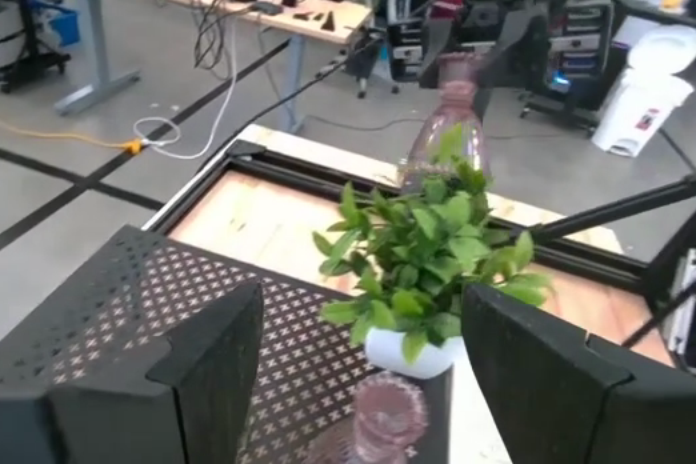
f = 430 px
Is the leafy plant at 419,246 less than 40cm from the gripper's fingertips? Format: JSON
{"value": true}
